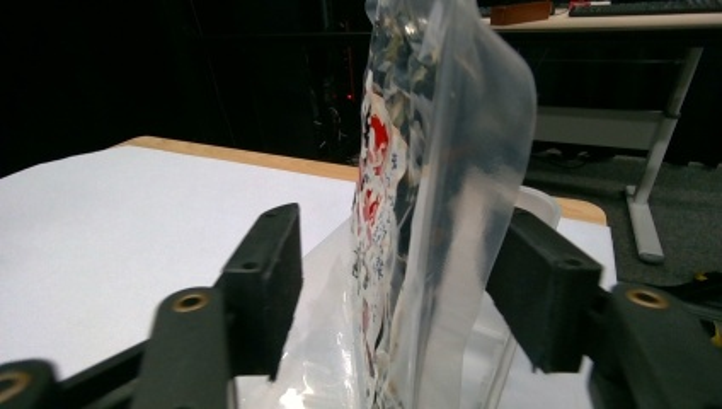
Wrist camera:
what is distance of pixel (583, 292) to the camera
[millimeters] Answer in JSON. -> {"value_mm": 69}
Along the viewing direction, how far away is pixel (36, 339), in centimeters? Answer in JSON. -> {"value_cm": 27.5}
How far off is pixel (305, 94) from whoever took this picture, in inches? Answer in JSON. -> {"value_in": 66.1}
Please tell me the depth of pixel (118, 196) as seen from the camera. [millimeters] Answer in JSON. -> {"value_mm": 466}
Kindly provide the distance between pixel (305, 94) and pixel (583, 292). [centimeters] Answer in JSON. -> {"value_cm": 171.5}
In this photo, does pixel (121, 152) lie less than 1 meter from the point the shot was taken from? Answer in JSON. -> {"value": true}
